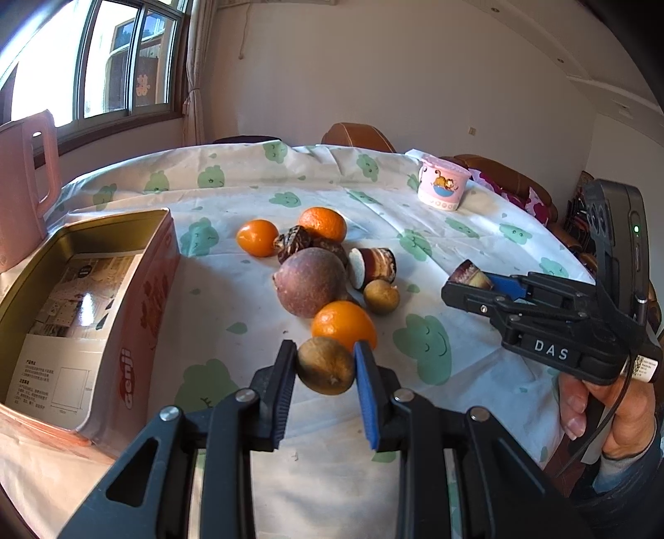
Moving at the same steady speed straight from the camera, which could the gripper reach first, the round brown fruit at (326,367) or the small brown fruit at (381,296)? Answer in JSON. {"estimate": "the round brown fruit"}
Would the small brown fruit at (381,296) need a longer hook than the round brown fruit at (326,367) to pull it in to the camera? Answer in JSON. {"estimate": "yes"}
